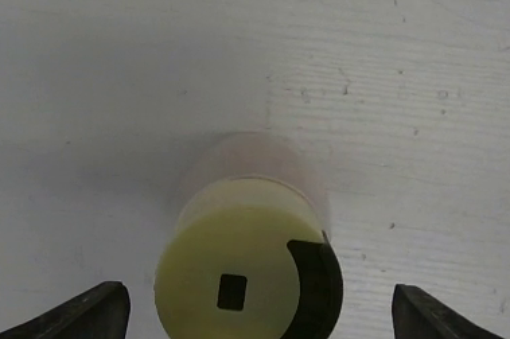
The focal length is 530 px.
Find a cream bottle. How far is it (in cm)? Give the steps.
Pixel: (237, 299)
Edge pixels: (162, 255), (334, 255)
Size in pixels = 334 - 162 = 172 px
Actual size ≈ 4.2 cm
Depth = focal length × actual size / size in pixels = 530 × 4.2 / 172 = 12.9 cm
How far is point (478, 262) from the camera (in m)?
0.246
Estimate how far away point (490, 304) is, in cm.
25.2
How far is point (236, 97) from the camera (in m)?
0.222
